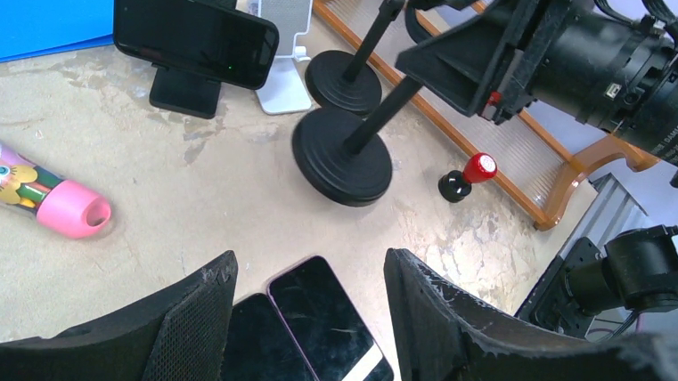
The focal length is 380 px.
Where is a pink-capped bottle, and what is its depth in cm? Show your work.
Location: (4, 178)
Opposite edges: (15, 209), (35, 164)
Span in pixels = sqrt((35 - 15)**2 + (209 - 164)**2) = 49 px
Actual span ~ 3.8 cm
Distance from the camera = focal length * actual span / span in pixels = 380 * 3.8 / 49 = 29.5 cm
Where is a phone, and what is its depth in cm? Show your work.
Location: (203, 38)
Opposite edges: (178, 68), (201, 1)
Span in pixels = sqrt((201 - 178)**2 + (68 - 1)**2) = 71 px
Actual span ~ 7.0 cm
Distance from the camera = focal length * actual span / span in pixels = 380 * 7.0 / 71 = 37.5 cm
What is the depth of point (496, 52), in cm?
23.2
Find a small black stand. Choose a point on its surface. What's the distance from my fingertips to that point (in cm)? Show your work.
Where the fingertips would meet: pixel (318, 258), depth ~ 14.8 cm
Small black stand: pixel (184, 92), depth ~ 42.3 cm
Forward = object depth - fingertip depth = 42.3 - 14.8 = 27.5 cm
Right of the fingertips ~ -16.3 cm
Down from the fingertips ~ -13.7 cm
Total distance = sqrt(forward**2 + right**2 + down**2) = sqrt(27.5**2 + (-16.3)**2 + (-13.7)**2) = 34.8 cm
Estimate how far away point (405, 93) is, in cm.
31.6
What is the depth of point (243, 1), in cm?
53.6
